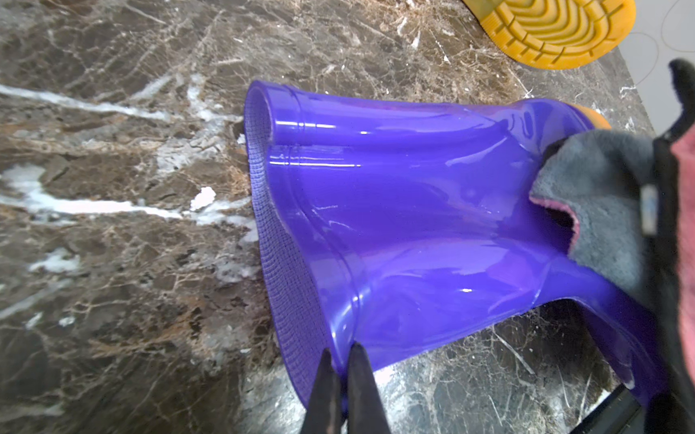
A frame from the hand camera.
Does pixel 145,380 appear deeper in the image than pixel 226,179?
1: Yes
2: No
2
Quick one: pixel 271,399 nearer the lens than pixel 632,318?
1: No
2: Yes
2
Please tell me the depth of pixel 564,359 as seen from the camera.
1: 8.7 inches
2: 4.9 inches
3: 15.7 inches
1
Find the distance between pixel 608,157 and the camera.
1: 3.4 inches
2: 14.5 inches
3: 1.7 inches
4: 7.0 inches
4
What's the camera's distance to pixel 47,377?
1: 3.6 inches
2: 6.0 inches
3: 2.1 inches
1
